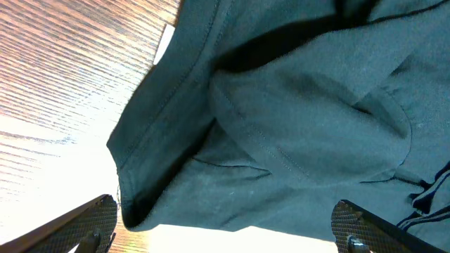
Q1. The small white tag @ [167, 34]: lateral and vertical shift needed to align the TCP in mm?
A1. Left 34 mm / up 62 mm.

Q2. To point the jaws dead-on at the fabric @ [285, 119], how much should they move horizontally and vertically in the end effector's frame in mm?
A2. Right 41 mm / up 8 mm.

Q3. Along the gripper's axis, how far is the fabric @ [285, 119] ahead of the jaws in mm?
A3. 73 mm.

